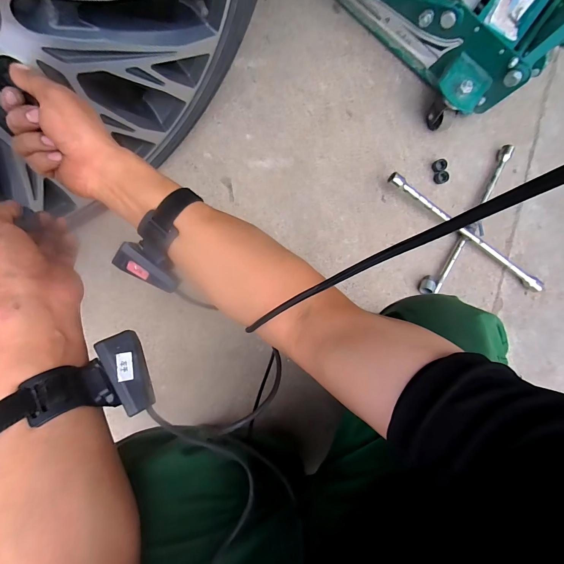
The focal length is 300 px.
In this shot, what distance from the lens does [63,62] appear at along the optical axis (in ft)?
0.993

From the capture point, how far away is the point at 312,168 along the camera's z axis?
61.9 cm

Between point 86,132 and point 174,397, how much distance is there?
0.478m

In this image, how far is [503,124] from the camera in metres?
0.658

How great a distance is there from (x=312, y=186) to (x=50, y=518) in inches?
23.51

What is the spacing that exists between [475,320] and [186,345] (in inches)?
19.54

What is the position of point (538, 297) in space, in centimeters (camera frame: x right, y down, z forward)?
(61.6, 3.8, 70.8)

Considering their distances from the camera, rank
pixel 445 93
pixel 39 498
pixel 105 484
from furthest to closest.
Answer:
pixel 445 93 → pixel 105 484 → pixel 39 498

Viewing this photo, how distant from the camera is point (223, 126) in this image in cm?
59.2

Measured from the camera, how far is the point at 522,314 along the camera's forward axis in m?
0.693

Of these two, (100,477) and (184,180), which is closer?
(100,477)

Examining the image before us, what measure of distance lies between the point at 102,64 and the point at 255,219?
0.326 metres

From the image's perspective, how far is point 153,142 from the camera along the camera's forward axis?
1.587 feet

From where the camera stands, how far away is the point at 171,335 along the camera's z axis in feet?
1.904

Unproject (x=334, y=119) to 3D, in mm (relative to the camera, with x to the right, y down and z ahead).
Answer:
(111, -342, 621)

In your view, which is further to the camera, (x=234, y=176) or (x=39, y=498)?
(x=234, y=176)

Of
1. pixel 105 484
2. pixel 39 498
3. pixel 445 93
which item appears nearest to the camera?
pixel 39 498

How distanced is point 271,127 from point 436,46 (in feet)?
1.154

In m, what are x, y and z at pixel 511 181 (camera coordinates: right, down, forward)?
(0.530, -0.232, 0.683)

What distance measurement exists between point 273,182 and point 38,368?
0.497 meters

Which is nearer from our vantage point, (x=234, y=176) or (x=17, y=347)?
(x=17, y=347)

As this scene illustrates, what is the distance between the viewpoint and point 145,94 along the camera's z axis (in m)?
0.437

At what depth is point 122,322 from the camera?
55.7cm
